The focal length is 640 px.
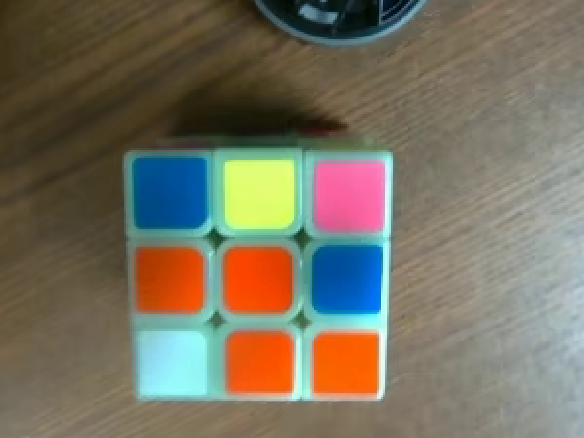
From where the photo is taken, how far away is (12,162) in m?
0.187

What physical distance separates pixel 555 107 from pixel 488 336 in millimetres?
72

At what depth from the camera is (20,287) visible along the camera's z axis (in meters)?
0.195

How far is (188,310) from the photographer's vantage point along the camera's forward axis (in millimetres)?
138

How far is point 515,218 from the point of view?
0.638ft

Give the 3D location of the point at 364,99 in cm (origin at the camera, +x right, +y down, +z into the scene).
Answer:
(2.1, -3.5, 18.6)

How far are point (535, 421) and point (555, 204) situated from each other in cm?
7.0

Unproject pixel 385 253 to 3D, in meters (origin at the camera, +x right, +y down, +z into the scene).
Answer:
(0.020, 0.007, 0.137)

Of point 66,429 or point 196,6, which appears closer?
point 196,6

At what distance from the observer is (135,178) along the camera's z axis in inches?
5.21

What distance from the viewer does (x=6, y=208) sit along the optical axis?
0.190 m

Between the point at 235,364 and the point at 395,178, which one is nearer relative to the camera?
the point at 235,364

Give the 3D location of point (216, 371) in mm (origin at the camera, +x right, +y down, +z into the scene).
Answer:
(-17, 33, 141)

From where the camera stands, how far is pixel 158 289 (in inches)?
5.40

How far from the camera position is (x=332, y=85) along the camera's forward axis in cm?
18.5

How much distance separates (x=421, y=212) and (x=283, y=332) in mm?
72

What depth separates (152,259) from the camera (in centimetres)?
13.6

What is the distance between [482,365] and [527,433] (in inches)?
1.09

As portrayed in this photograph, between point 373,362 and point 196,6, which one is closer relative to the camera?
point 373,362

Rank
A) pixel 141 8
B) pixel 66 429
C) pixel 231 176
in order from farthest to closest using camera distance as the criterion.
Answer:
pixel 66 429
pixel 141 8
pixel 231 176

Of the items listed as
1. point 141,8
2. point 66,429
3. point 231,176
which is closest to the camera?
point 231,176

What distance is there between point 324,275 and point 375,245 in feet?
0.041
